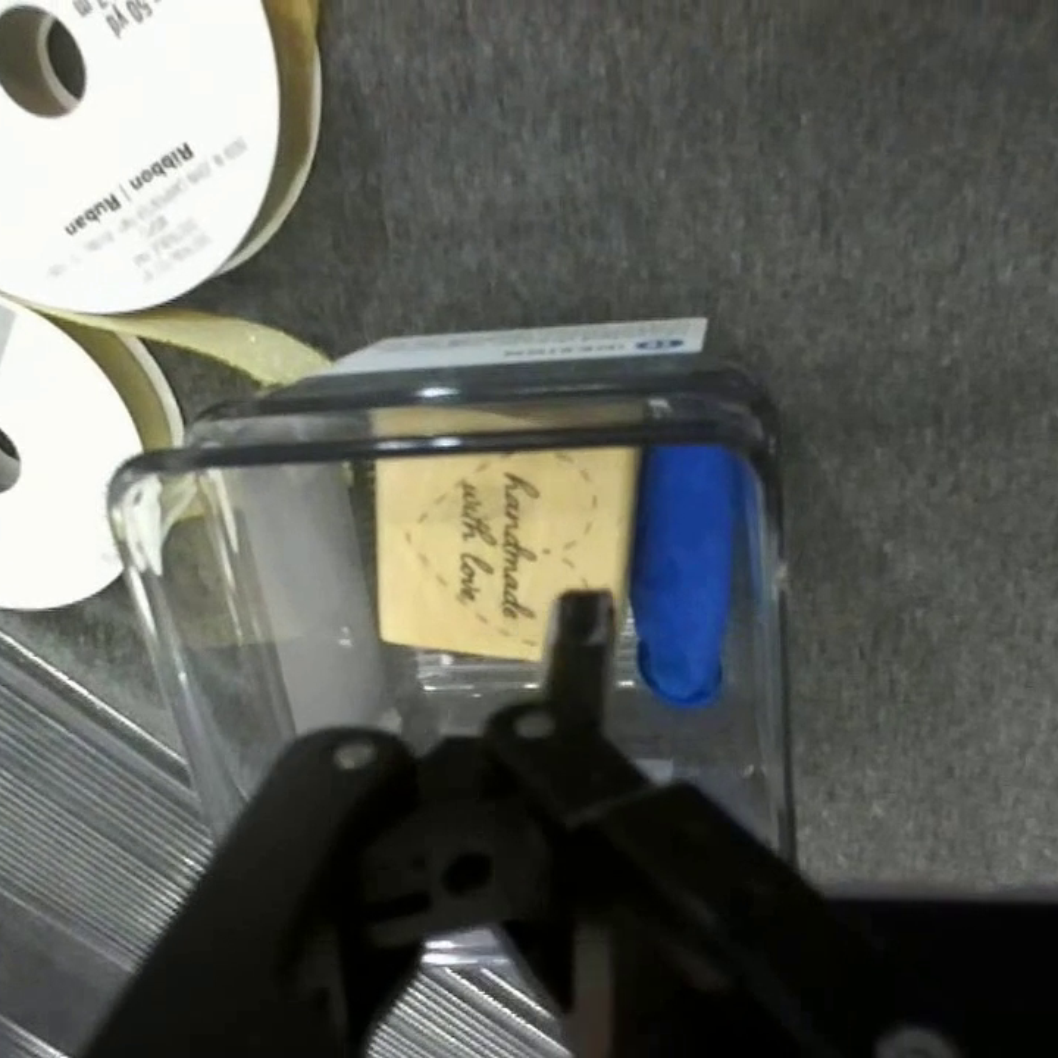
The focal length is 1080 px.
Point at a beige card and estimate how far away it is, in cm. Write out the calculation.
Location: (506, 526)
Edge pixels: (379, 561), (628, 551)
Apparent size = sqrt((628 - 379)**2 + (561 - 551)**2) = 249 px
True size ~ 5.3 cm
Depth = focal length * true size / apparent size = 1080 * 5.3 / 249 = 23.0 cm
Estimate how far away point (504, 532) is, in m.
0.22
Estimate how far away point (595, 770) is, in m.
0.11
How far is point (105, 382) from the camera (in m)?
0.25
